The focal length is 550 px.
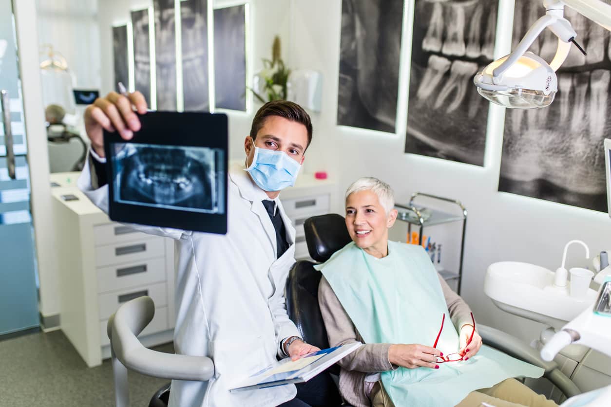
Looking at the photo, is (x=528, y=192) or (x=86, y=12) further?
(x=86, y=12)

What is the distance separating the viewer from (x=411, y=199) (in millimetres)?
2932

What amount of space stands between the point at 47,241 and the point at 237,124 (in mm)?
1448

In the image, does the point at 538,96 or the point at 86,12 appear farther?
the point at 86,12

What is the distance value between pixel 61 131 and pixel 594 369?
2.85 metres

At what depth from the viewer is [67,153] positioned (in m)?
3.18

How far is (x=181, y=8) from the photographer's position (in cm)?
348

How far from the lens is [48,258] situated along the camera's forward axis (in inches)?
127

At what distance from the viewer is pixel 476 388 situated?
1677 mm

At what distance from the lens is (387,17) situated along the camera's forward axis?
3.18 metres

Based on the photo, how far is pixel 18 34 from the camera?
293 cm

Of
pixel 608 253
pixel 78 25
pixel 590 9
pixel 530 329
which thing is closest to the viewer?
pixel 590 9

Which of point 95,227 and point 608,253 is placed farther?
point 95,227

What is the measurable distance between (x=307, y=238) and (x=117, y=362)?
781 millimetres

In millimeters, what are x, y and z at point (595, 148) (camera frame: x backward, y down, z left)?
(-2297, -231, -1211)

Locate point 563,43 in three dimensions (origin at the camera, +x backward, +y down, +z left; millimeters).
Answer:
(-1584, -461, -744)

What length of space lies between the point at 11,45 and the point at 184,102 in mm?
1060

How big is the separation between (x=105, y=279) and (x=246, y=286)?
1607 mm

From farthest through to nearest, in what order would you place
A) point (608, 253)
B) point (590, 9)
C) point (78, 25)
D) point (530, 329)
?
point (78, 25) > point (530, 329) > point (608, 253) > point (590, 9)

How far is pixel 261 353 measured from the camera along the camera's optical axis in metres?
1.56

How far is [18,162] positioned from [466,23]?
250 centimetres

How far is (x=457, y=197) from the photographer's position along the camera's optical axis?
9.60ft

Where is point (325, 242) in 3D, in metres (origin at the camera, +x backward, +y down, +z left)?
(-2.07, 0.15, -0.07)
